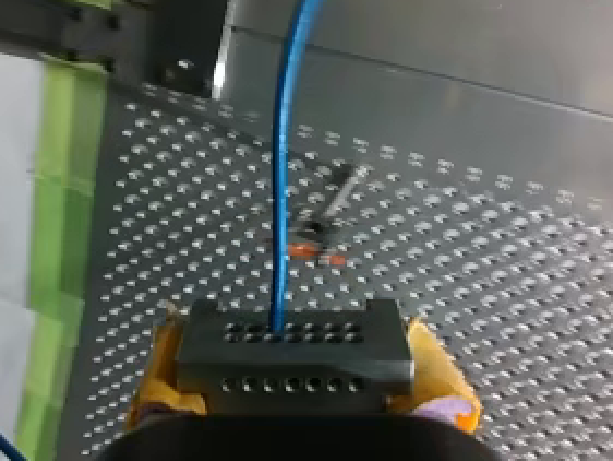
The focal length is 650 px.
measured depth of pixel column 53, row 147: 509 millimeters
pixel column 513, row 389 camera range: 490 millimeters
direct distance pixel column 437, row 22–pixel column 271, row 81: 116 millimeters
